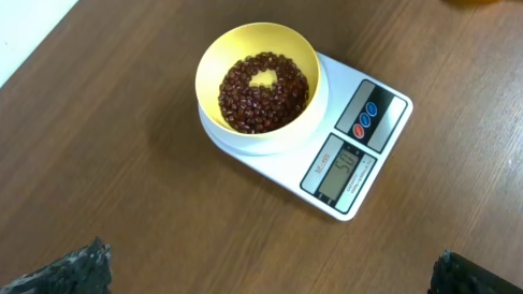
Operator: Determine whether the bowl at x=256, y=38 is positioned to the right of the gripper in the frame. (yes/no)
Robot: No.
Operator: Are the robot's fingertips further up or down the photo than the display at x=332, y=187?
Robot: In the photo, the robot's fingertips appear further down.
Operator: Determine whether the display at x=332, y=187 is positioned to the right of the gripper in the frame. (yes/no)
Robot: Yes.
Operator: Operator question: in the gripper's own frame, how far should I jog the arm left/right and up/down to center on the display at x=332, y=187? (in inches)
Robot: It's 2.2 inches to the right and 4.8 inches down.
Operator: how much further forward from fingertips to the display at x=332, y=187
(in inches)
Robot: 9.0 inches or so.
